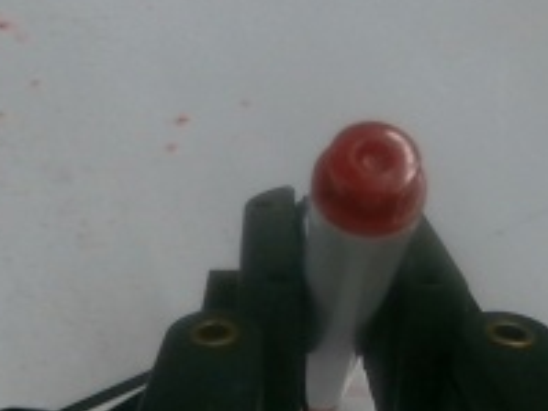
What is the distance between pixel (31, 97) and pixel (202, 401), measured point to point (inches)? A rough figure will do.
Roughly 7 in.
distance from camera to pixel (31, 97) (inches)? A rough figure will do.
Roughly 8 in.
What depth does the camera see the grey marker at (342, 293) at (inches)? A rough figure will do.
Roughly 3 in.
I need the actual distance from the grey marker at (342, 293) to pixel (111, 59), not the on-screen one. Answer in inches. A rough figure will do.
Roughly 7 in.
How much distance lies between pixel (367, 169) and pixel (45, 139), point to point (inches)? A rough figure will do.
Roughly 6 in.
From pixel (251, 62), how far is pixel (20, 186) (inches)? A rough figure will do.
Roughly 4 in.
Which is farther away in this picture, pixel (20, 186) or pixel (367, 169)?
Pixel (20, 186).
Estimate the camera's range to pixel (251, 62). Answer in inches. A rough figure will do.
Roughly 9 in.
